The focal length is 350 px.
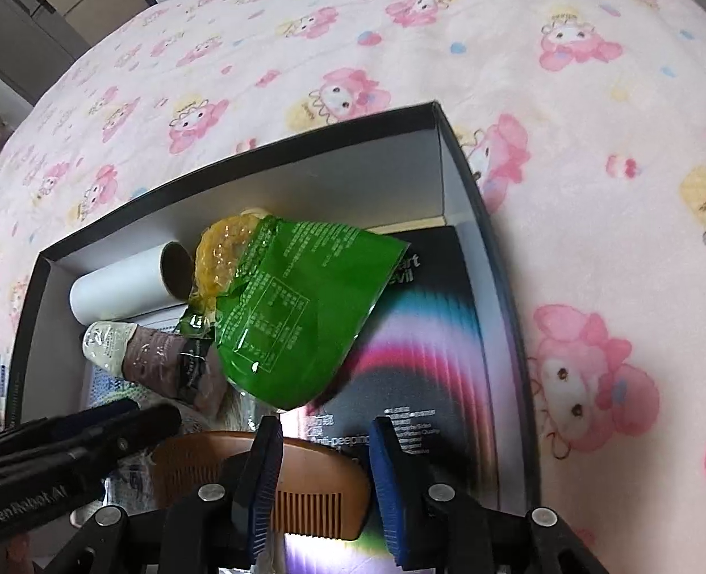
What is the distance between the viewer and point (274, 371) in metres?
0.14

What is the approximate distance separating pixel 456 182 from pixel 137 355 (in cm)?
19.8

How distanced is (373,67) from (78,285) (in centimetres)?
31.7

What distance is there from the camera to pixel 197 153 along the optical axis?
12.36 inches

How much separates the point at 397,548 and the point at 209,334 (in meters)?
0.15

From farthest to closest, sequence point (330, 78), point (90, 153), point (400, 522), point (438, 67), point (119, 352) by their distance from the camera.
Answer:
point (90, 153) → point (330, 78) → point (438, 67) → point (119, 352) → point (400, 522)

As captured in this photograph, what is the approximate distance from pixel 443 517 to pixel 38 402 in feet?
0.89

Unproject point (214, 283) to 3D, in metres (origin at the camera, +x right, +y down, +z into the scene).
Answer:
(-0.063, -0.003, 0.153)

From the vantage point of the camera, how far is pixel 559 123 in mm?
197

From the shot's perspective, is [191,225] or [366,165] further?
[191,225]

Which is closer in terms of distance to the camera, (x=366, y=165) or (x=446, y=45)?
(x=366, y=165)

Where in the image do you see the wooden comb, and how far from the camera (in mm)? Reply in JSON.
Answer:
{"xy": [312, 492], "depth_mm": 135}

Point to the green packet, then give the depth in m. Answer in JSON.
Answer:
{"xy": [295, 310], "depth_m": 0.151}

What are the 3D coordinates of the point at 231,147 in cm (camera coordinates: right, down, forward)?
(-11.2, -13.7, 30.3)

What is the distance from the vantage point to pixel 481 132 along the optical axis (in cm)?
22.7

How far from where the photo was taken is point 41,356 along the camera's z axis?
7.08 inches

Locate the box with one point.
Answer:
[448,162]

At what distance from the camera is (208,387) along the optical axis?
0.545 ft

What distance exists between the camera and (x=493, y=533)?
60 millimetres

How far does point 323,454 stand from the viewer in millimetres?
140
